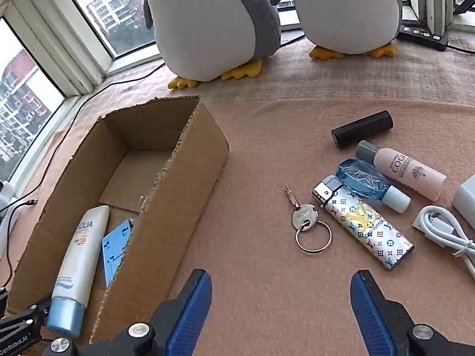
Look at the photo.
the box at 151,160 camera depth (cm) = 29.1
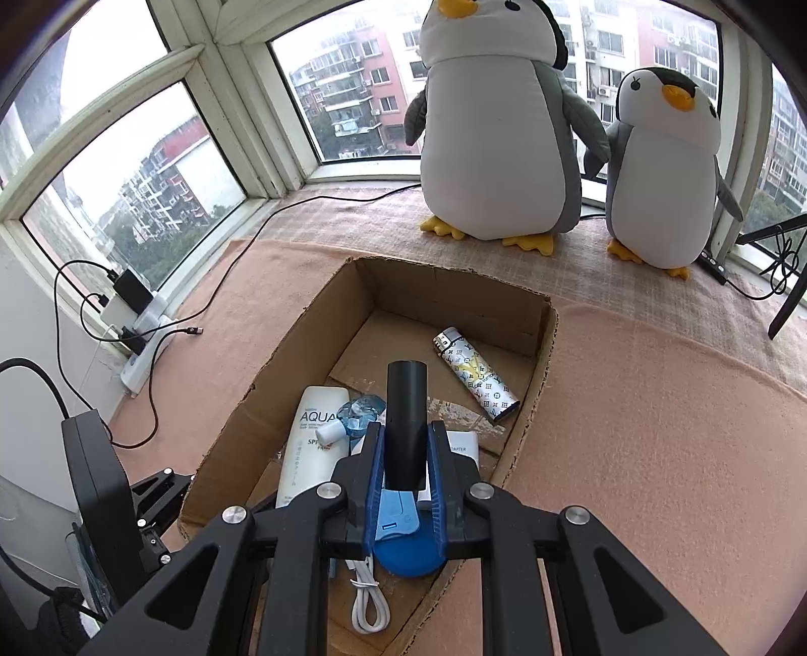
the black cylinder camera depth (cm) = 11.3
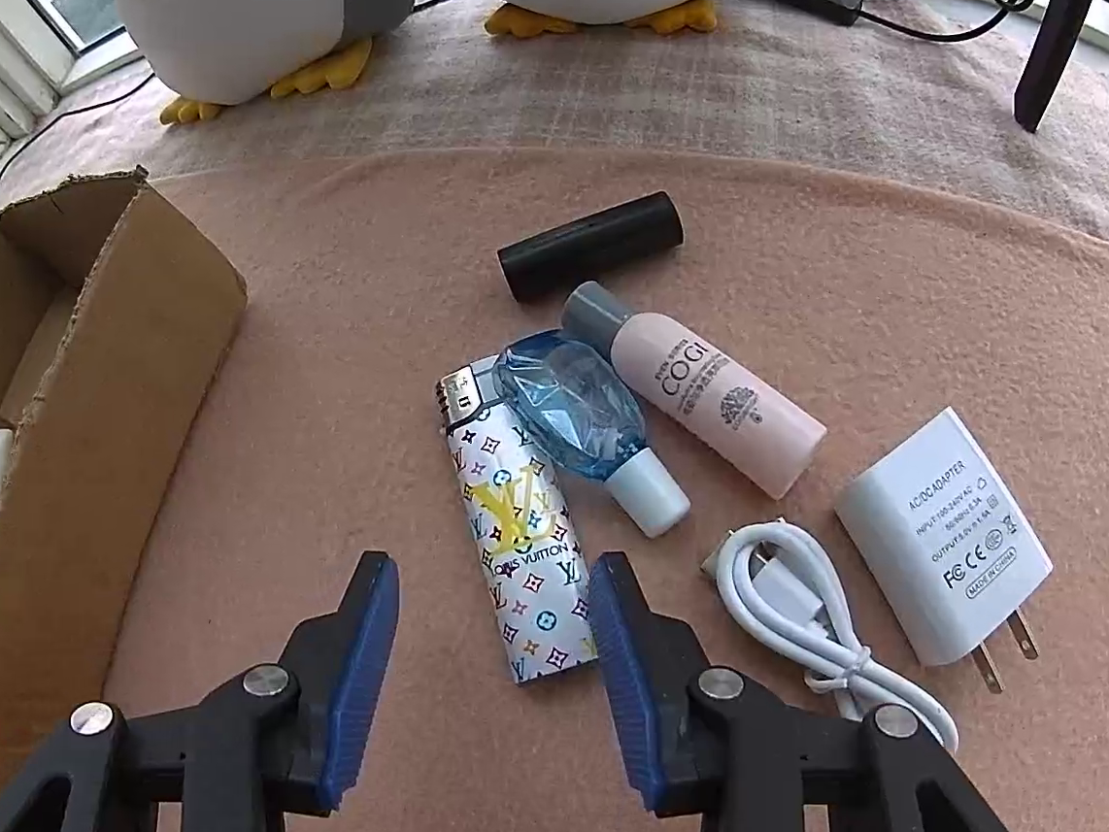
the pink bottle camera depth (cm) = 13.0
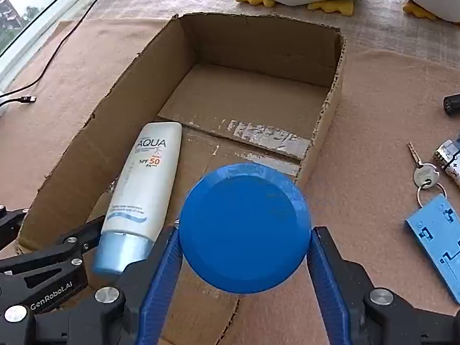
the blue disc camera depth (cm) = 10.4
